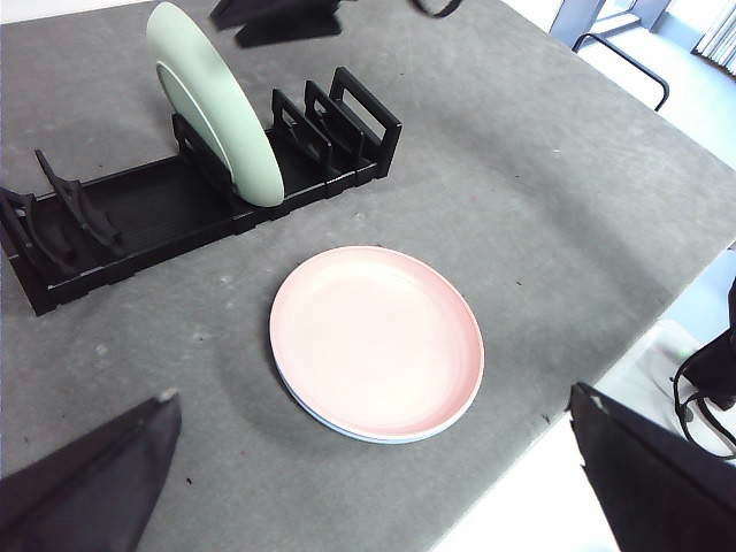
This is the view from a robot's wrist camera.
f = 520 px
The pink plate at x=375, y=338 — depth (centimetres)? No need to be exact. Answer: approximately 51 centimetres
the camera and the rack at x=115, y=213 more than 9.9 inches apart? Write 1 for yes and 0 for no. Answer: 1
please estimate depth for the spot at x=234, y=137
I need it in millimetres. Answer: approximately 427 millimetres
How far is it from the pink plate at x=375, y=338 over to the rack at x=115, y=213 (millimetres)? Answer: approximately 288 millimetres
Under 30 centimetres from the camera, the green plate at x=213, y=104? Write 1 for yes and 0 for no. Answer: 0
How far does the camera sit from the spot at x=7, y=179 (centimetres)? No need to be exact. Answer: approximately 53 centimetres
